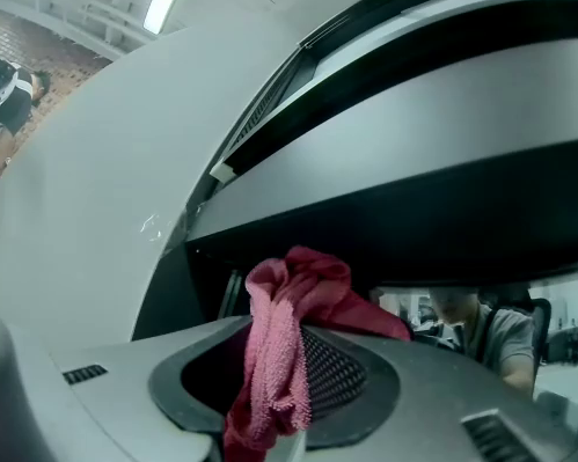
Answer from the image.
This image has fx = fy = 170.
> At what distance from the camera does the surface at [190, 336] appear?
Roughly 0.063 meters from the viewpoint.
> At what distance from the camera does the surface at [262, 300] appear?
Roughly 0.101 meters from the viewpoint.
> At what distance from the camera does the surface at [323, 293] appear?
Roughly 0.100 meters from the viewpoint.
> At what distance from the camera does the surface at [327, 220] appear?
Roughly 0.068 meters from the viewpoint.
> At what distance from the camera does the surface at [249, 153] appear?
Roughly 0.160 meters from the viewpoint.
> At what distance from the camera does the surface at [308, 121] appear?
Roughly 0.116 meters from the viewpoint.
